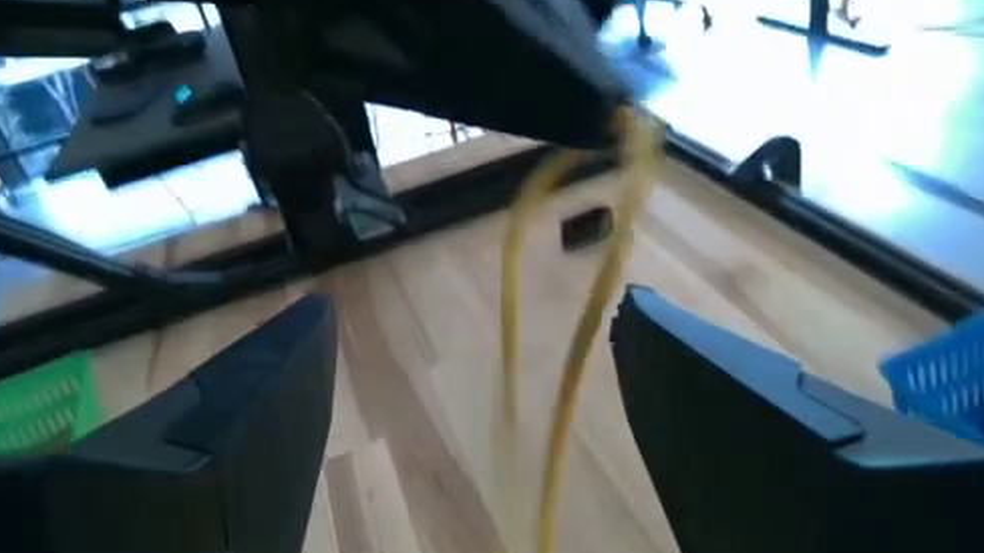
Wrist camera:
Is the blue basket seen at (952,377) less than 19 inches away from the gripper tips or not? yes
